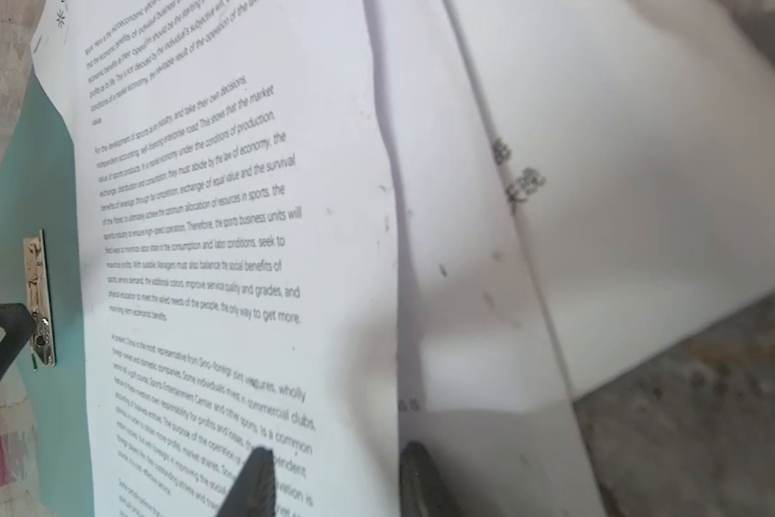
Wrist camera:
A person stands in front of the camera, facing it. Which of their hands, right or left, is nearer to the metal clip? right
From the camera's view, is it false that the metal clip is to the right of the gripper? yes
